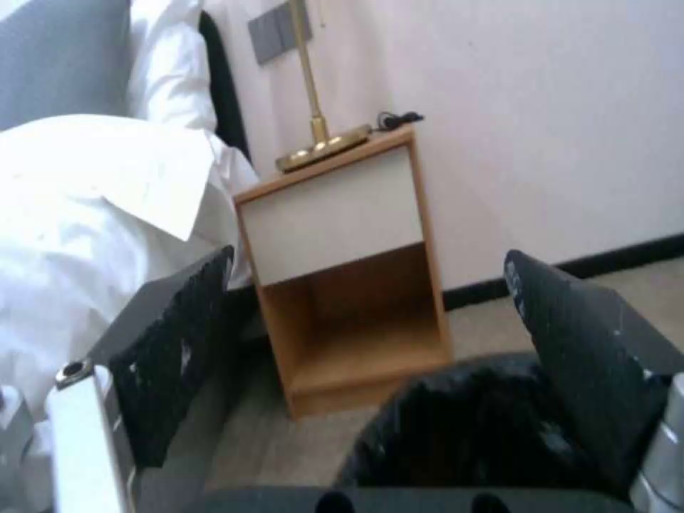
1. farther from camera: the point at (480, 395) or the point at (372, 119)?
the point at (372, 119)
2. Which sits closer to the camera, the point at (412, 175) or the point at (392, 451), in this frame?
the point at (392, 451)
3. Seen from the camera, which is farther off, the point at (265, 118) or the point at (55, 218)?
the point at (265, 118)
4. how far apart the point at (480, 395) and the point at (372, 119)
approx. 721 mm
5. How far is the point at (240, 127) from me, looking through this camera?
approx. 1007 mm
